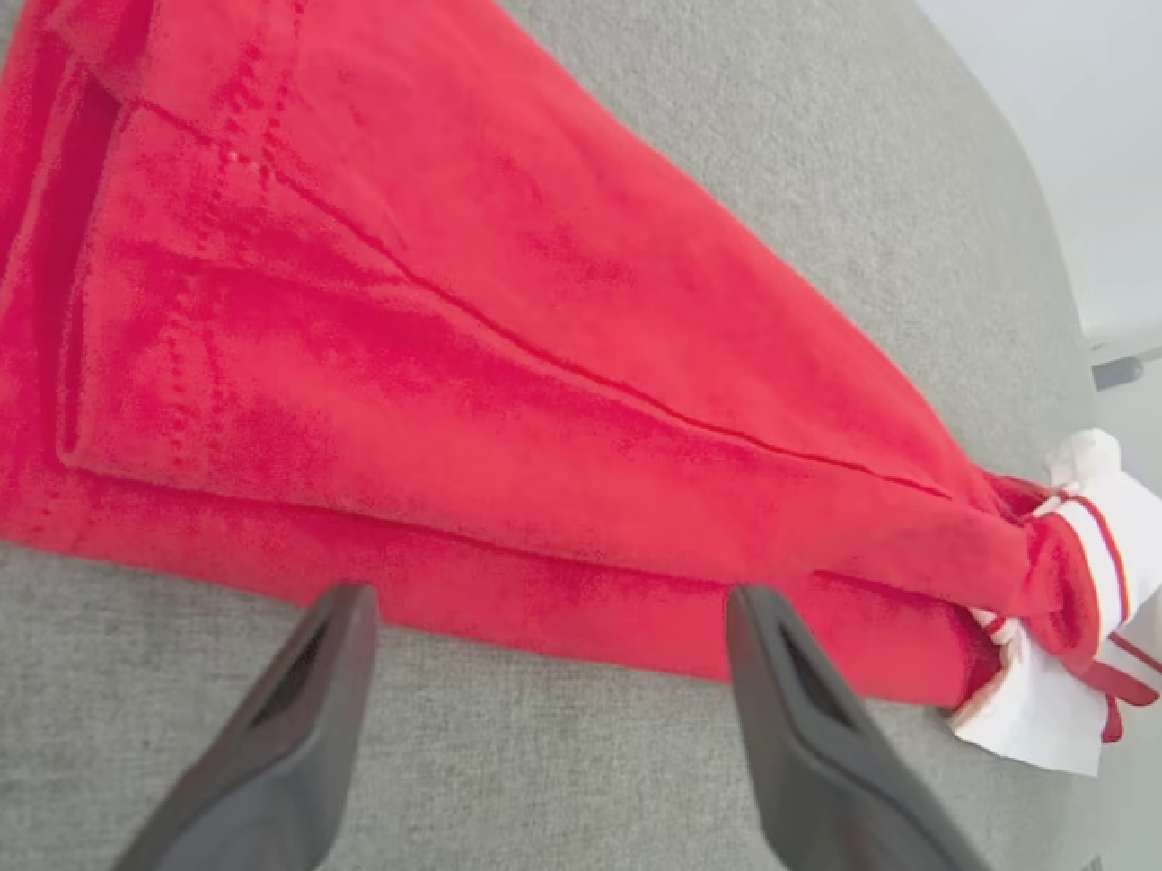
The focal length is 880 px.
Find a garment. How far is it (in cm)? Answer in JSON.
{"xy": [372, 338], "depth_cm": 12.7}
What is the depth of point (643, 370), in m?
0.167
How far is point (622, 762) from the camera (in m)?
0.187
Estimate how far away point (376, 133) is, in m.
0.120
